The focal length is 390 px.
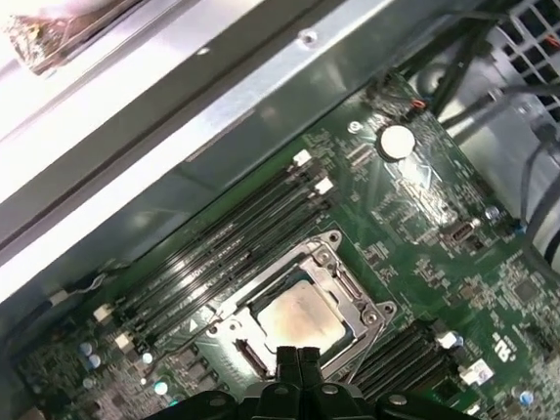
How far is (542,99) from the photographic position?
24.7 centimetres

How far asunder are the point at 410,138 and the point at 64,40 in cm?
23.7

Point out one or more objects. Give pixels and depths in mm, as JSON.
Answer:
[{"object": "wall", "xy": [158, 103], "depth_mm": 91}]

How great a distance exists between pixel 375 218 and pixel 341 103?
0.244 ft

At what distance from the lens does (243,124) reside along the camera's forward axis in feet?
0.48

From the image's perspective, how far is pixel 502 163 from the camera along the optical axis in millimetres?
257

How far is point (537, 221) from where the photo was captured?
20.9 centimetres

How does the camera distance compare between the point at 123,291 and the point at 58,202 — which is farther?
the point at 123,291

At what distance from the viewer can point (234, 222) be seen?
0.24 m

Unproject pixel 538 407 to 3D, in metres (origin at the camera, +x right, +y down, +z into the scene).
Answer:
(0.161, 0.123, 0.239)

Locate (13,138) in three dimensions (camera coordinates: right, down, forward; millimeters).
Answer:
(-184, -50, 262)

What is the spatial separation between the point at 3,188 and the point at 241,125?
210 millimetres

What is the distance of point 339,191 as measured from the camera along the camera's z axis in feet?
0.79

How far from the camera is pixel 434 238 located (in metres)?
0.24

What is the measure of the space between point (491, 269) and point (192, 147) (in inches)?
8.64

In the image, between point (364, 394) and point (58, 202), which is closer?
point (58, 202)

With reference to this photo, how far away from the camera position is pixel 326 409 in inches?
4.02
